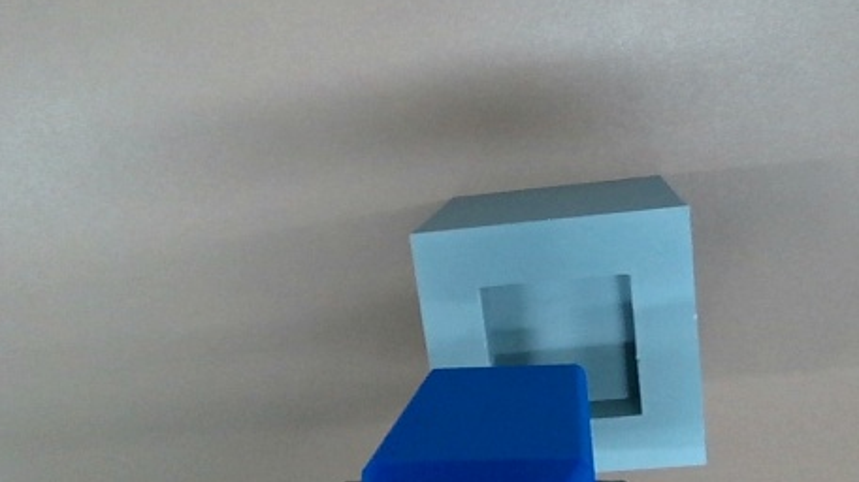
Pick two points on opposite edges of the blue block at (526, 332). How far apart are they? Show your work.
Real span ≈ 8.9 cm
Opposite edges: (426, 340), (695, 319)
Span in pixels = √((695 - 426)² + (340 - 319)²) = 270 px
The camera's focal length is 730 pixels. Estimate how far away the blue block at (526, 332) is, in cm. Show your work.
Depth = focal length × real span / span in pixels = 730 × 8.9 / 270 = 24.1 cm
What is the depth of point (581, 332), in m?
0.250
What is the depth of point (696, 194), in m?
0.306
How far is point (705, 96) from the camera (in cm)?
29.7
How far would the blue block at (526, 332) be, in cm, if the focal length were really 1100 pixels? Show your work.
Depth = focal length × real span / span in pixels = 1100 × 8.9 / 270 = 36.3 cm
